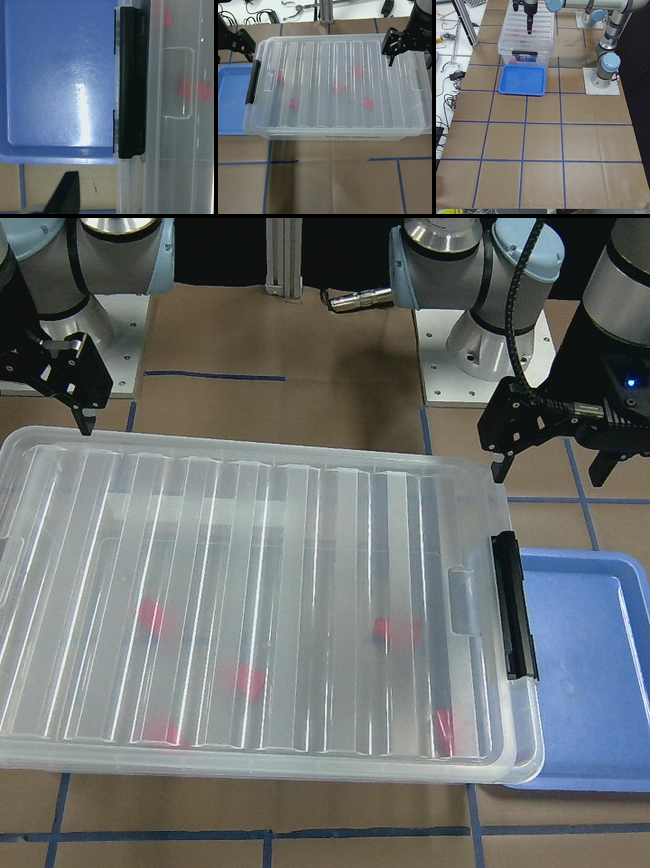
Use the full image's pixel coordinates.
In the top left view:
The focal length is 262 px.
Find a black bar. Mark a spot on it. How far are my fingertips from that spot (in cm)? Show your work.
Where the fingertips would meet: pixel (160, 173), depth ~ 16.0 cm
Black bar: pixel (130, 81), depth ~ 31.1 cm
Forward = object depth - fingertip depth = 31.1 - 16.0 = 15.1 cm
Right of the fingertips ~ -2.4 cm
Down from the fingertips ~ -5.4 cm
Total distance = sqrt(forward**2 + right**2 + down**2) = sqrt(15.1**2 + (-2.4)**2 + (-5.4)**2) = 16.2 cm
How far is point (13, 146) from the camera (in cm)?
48.3
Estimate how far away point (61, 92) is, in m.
0.48
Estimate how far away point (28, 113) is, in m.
0.48
